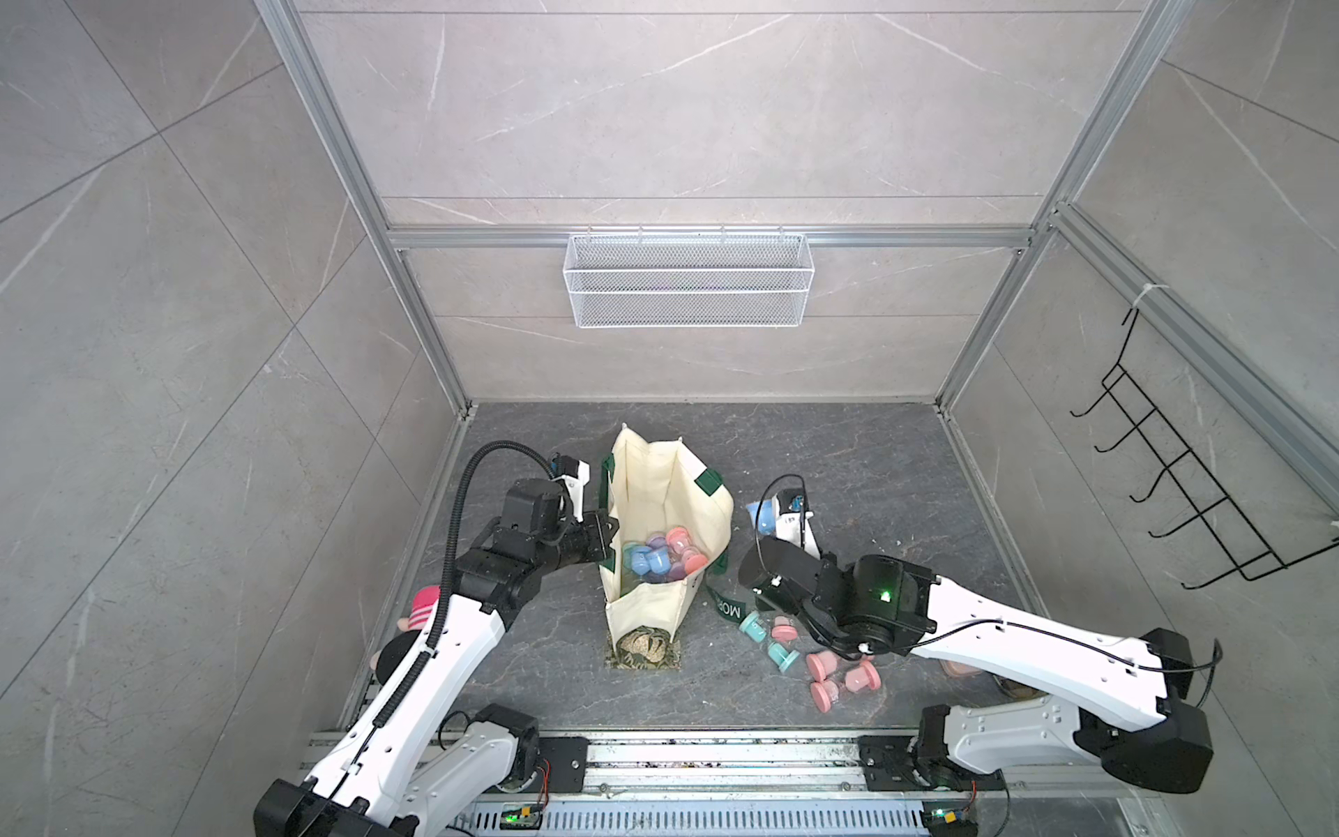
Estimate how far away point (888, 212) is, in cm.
91.7
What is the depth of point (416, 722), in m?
0.430
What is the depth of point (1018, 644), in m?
0.430
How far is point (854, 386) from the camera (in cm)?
125.5
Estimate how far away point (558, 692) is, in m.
0.825
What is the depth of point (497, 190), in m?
0.884
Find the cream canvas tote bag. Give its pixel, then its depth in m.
(657, 485), 0.962 m
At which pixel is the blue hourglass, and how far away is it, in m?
(660, 560), 0.864 m
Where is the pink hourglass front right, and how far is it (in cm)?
(865, 676), 81.6 cm
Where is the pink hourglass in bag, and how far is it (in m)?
(679, 540), 0.915 m
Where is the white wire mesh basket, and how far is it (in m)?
(761, 285), 0.903 m
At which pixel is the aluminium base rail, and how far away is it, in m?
(664, 786), 0.744 m
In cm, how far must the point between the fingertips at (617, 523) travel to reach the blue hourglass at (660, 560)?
13.0
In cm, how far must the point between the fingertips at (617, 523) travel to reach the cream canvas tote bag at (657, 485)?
19.7
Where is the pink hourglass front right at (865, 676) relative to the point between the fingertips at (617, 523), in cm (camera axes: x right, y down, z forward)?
39.4, 25.2, 3.8
